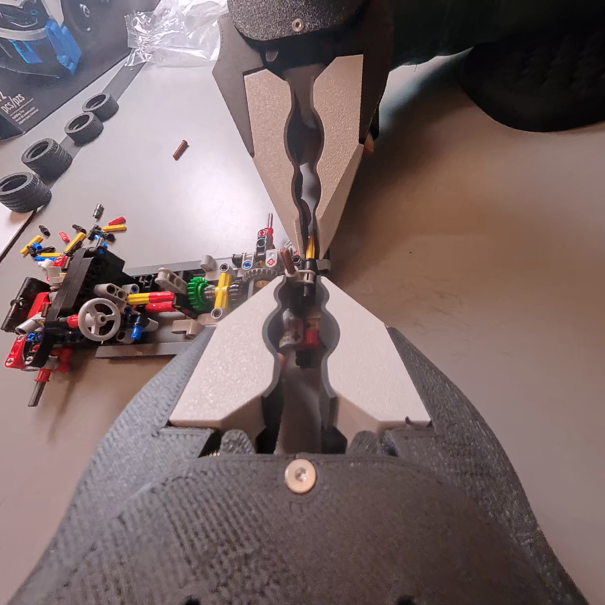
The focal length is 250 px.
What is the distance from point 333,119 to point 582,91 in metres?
0.194

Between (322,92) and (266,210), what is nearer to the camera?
(322,92)

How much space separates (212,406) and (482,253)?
18.1 cm

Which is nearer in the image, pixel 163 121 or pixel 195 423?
pixel 195 423

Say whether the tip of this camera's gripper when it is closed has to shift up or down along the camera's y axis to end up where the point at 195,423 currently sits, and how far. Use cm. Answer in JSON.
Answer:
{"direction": "down", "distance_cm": 4.5}

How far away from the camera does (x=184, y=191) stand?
0.819 ft

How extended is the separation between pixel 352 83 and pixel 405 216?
92 millimetres

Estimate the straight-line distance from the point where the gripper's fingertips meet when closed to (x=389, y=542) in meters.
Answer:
0.124

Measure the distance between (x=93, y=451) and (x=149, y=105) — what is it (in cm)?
40.4

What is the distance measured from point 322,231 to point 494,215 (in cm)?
12.5

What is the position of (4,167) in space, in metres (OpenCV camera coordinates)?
(-0.403, -0.183, 0.344)

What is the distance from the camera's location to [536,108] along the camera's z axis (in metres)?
0.188

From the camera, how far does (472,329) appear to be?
147 mm

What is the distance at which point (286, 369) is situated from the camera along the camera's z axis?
15.8 cm

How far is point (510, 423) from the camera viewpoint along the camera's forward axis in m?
0.126

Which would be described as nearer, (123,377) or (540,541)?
(540,541)

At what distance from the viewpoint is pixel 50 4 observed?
34.1 cm

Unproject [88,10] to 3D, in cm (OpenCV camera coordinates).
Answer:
(-31.1, -42.4, 36.9)

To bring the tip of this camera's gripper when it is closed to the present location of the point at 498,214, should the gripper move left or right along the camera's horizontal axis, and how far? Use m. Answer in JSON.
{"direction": "right", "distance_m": 0.134}

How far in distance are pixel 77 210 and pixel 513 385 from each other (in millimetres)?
402

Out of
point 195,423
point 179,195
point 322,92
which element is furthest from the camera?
point 179,195

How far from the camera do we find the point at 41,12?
33.8 centimetres

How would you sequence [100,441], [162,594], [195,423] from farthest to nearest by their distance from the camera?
[100,441]
[195,423]
[162,594]

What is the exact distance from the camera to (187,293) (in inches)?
6.31

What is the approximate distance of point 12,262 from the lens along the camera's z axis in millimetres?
256

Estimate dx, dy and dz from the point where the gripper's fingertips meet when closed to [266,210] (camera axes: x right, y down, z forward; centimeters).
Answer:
(-3.1, -6.4, 6.5)

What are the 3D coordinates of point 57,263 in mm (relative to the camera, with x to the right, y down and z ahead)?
(-193, -31, 201)
